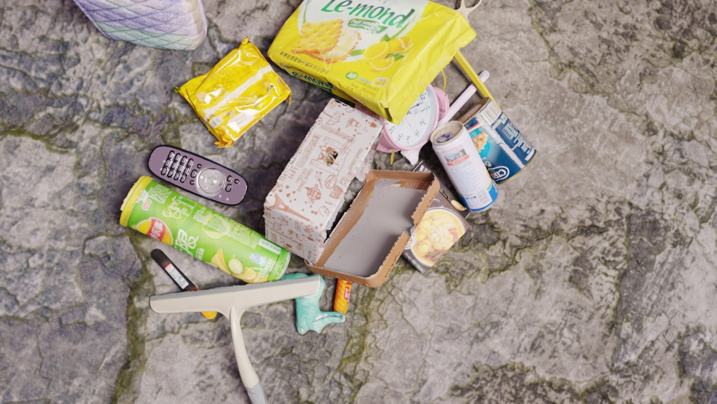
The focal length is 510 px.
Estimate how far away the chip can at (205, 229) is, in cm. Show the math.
Opposite edges: (126, 196), (282, 274)
Physical span across the view: about 23.4 cm
Apparent span = sqrt((282 - 126)^2 + (274 - 196)^2) = 174 px
Distance from the camera = focal length * physical span / apparent span = 510 * 23.4 / 174 = 68.6 cm
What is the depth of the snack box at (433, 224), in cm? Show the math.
Opposite edges: (413, 169), (470, 226)
Physical span across the view: about 11.9 cm
Apparent span = sqrt((470 - 413)^2 + (226 - 169)^2) = 81 px
Distance from the camera = focal length * physical span / apparent span = 510 * 11.9 / 81 = 74.9 cm
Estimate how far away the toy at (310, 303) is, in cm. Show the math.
Opposite edges: (297, 272), (318, 333)
Physical span across the view: about 9.2 cm
Apparent span = sqrt((318 - 297)^2 + (333 - 272)^2) = 65 px
Distance from the camera = focal length * physical span / apparent span = 510 * 9.2 / 65 = 72.2 cm
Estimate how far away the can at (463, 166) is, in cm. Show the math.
Opposite edges: (442, 124), (486, 209)
Physical span across the view: about 13.6 cm
Apparent span = sqrt((486 - 442)^2 + (209 - 124)^2) = 96 px
Distance from the camera = focal length * physical span / apparent span = 510 * 13.6 / 96 = 72.2 cm
